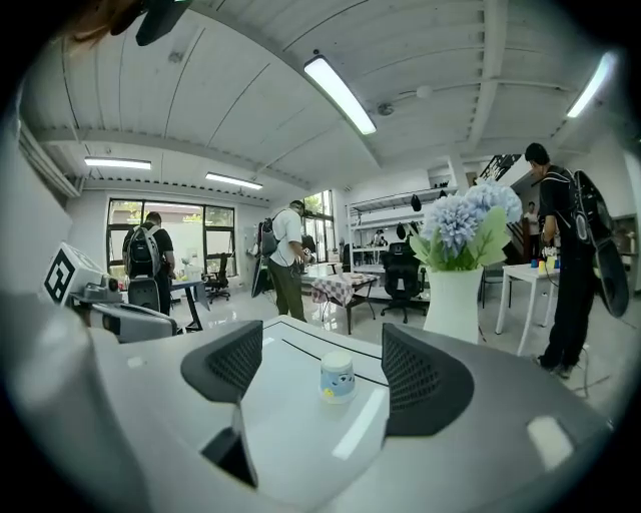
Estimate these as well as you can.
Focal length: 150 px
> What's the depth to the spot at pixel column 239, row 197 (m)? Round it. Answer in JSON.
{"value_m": 4.2}
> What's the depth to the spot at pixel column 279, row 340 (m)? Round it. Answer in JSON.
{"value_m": 0.4}
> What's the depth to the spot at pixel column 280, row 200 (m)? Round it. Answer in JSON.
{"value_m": 4.9}
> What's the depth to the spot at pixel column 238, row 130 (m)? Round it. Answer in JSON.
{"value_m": 1.7}
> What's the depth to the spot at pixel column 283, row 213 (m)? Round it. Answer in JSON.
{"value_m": 1.6}
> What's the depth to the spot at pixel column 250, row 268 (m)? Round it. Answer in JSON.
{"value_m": 4.3}
